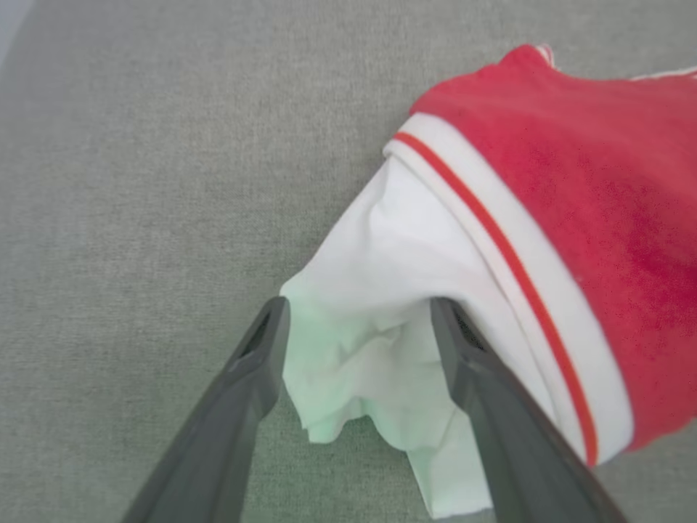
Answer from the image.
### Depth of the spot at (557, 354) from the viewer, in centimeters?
9.3 centimeters.

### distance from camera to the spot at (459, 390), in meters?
0.080 meters.

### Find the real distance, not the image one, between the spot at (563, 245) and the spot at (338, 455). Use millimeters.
111 millimeters.

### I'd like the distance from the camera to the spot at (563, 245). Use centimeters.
9.8 centimeters.

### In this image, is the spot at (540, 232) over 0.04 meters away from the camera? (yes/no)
Yes.

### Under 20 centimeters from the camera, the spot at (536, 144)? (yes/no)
Yes.

